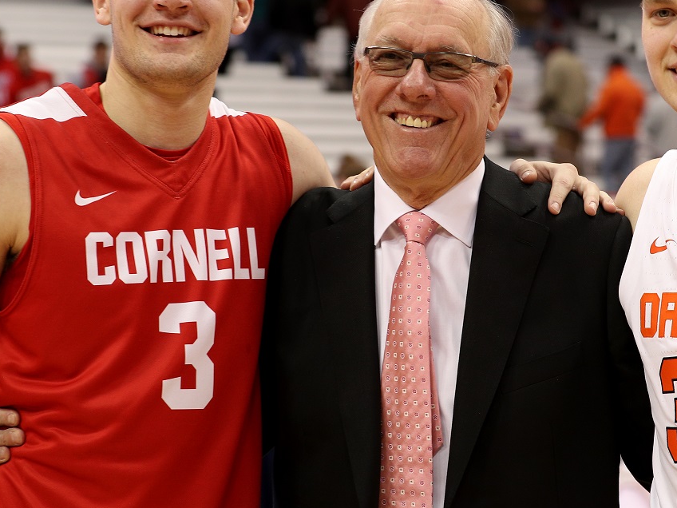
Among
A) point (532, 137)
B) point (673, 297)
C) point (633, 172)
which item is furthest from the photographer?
point (532, 137)

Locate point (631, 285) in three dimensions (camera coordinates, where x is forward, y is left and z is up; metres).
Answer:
(2.46, -0.60, -0.06)

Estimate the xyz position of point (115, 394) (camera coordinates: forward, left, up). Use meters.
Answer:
(2.51, 0.45, -0.28)

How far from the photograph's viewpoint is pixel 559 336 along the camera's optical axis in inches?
99.6

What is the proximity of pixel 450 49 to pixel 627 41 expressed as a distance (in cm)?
1815

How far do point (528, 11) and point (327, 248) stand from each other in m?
15.6

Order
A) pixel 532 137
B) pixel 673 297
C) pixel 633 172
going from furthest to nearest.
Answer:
pixel 532 137
pixel 633 172
pixel 673 297

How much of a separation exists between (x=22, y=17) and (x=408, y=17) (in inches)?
564

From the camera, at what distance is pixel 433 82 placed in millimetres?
2582

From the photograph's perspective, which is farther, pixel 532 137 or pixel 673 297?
pixel 532 137

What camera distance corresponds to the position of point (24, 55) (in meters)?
11.5

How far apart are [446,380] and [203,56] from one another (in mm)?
855

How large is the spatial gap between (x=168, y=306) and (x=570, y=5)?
798 inches

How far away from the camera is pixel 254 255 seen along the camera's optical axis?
2.69 metres

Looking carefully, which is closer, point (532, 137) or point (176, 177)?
point (176, 177)

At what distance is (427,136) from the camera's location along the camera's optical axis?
2579mm

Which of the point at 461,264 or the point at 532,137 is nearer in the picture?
the point at 461,264

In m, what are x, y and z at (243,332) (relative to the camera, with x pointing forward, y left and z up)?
(2.64, 0.20, -0.17)

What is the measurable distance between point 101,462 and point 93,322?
0.28m

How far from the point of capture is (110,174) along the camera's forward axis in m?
2.60

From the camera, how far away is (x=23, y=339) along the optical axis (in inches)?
99.7

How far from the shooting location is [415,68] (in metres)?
2.58

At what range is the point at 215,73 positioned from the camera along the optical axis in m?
2.76
